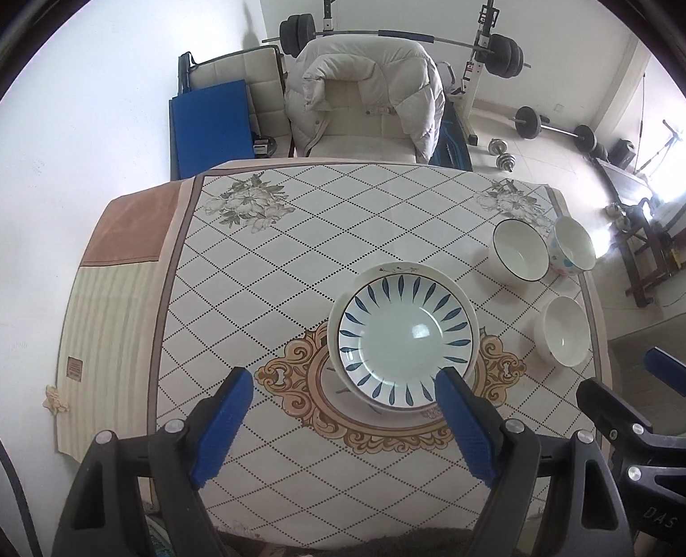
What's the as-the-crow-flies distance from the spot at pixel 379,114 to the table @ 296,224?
That's roughly 28 inches.
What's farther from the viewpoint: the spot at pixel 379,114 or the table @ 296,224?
I'd go with the spot at pixel 379,114.
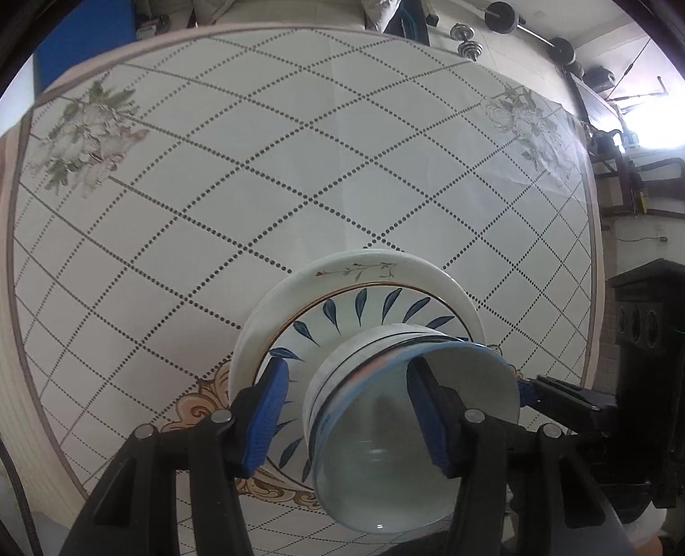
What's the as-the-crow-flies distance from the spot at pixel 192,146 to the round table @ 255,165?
That's roughly 2 inches.
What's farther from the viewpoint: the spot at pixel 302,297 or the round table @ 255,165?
I'd go with the round table @ 255,165.
